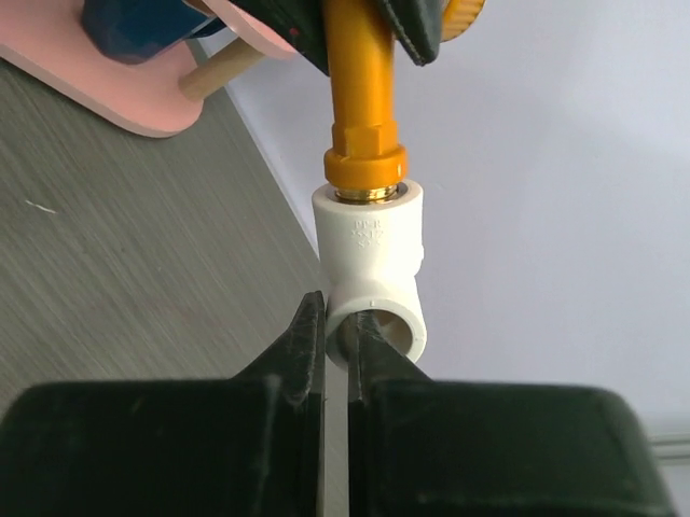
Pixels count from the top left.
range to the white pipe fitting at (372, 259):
4.7 inches.
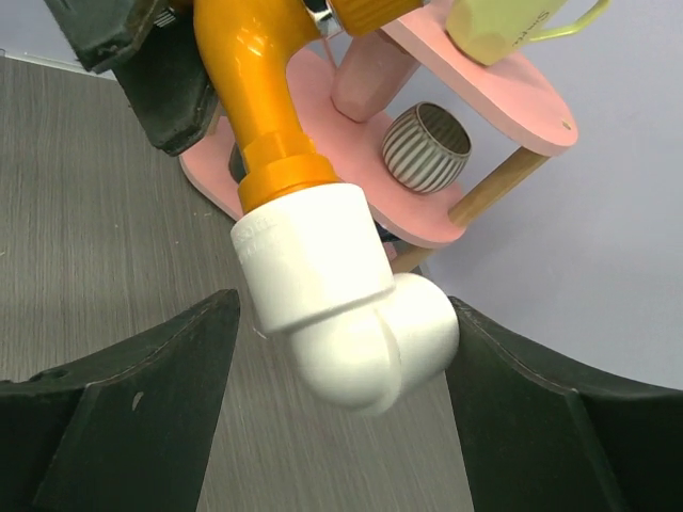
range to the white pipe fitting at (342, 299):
3.7 inches.
